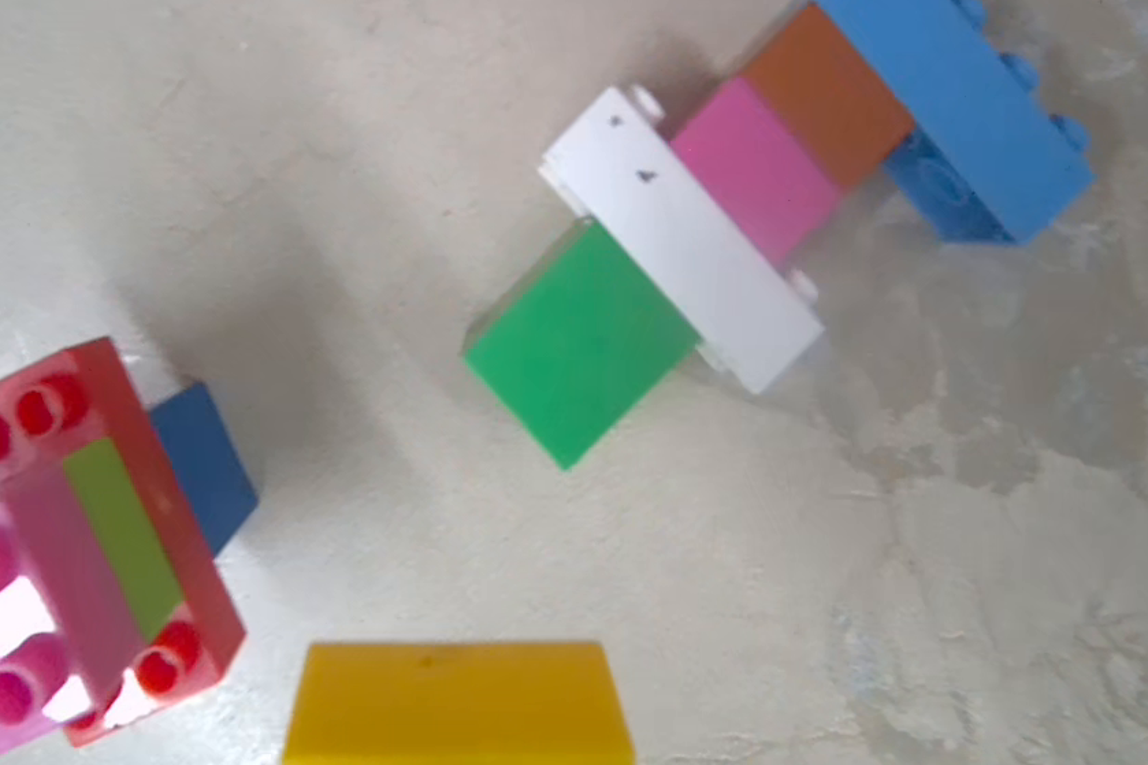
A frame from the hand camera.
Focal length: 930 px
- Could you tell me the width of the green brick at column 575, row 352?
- 3.7 cm
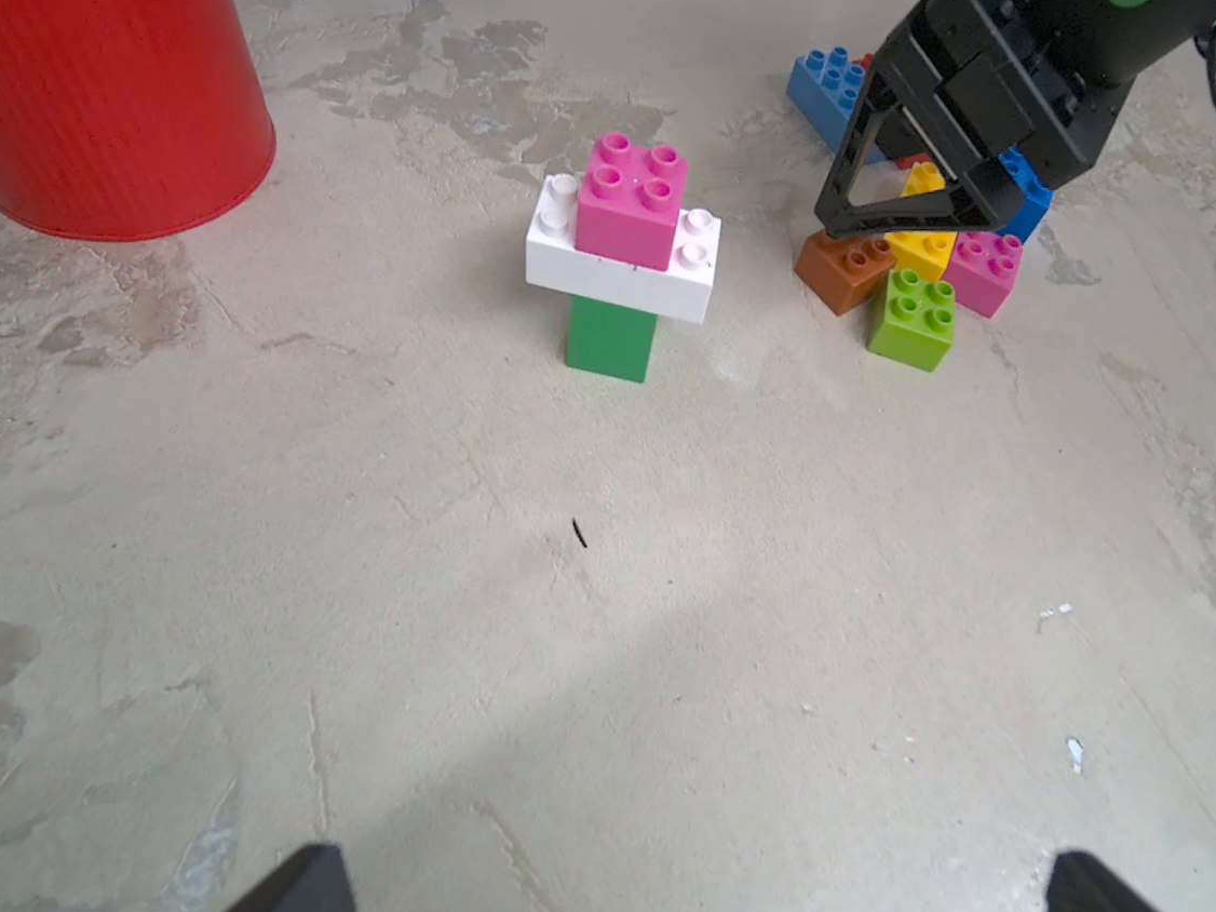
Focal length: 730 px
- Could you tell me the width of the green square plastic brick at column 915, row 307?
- 3.4 cm
